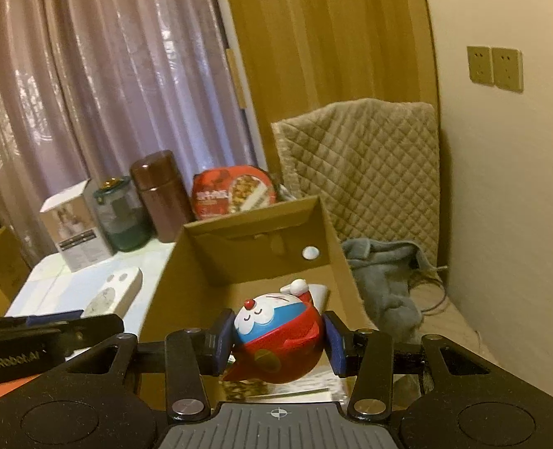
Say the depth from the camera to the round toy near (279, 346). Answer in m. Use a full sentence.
Seen from the camera, the round toy near (279, 346) lies at a depth of 0.110m.
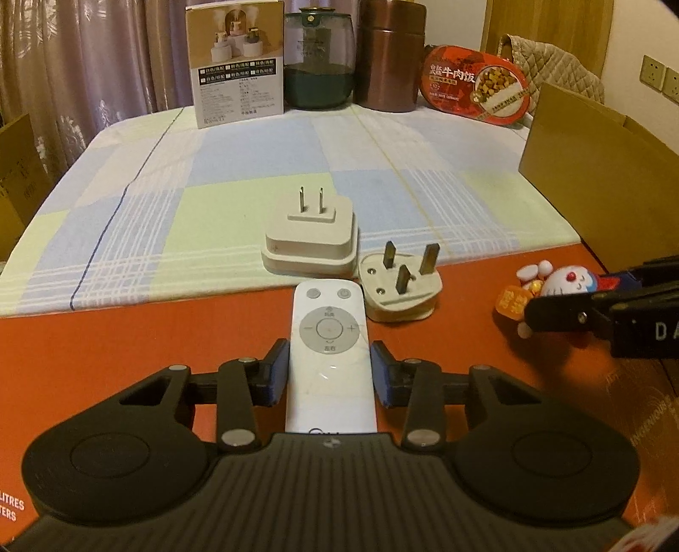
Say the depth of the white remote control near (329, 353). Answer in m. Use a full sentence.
Seen from the camera, the white remote control near (329, 353) lies at a depth of 0.149m.
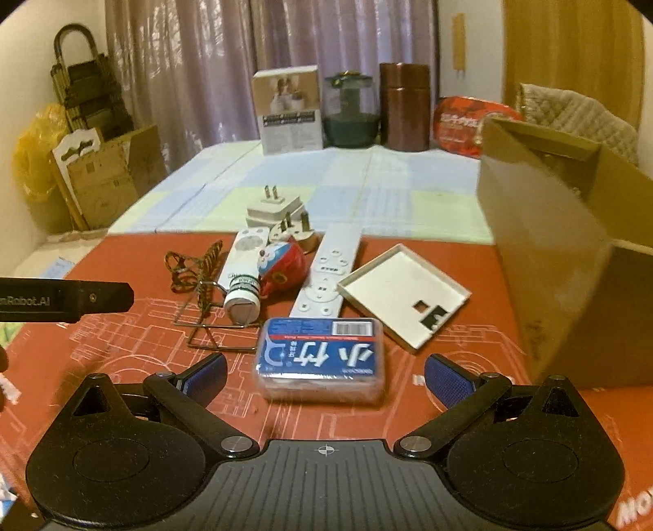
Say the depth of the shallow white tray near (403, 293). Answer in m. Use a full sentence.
Seen from the camera, the shallow white tray near (403, 293) lies at a depth of 0.261m.
